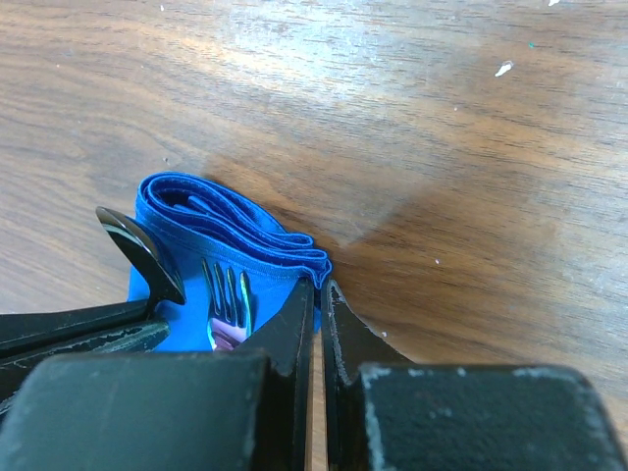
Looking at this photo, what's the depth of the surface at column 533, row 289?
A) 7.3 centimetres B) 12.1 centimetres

B

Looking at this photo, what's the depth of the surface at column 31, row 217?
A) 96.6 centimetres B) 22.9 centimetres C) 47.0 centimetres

B

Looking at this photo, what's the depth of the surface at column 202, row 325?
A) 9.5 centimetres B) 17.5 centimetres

B

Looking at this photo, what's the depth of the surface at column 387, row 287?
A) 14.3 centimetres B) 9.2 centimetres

A

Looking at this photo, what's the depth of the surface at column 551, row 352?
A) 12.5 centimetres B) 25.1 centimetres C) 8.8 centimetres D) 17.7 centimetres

A

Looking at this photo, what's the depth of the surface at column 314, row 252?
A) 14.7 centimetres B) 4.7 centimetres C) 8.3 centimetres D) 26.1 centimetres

A

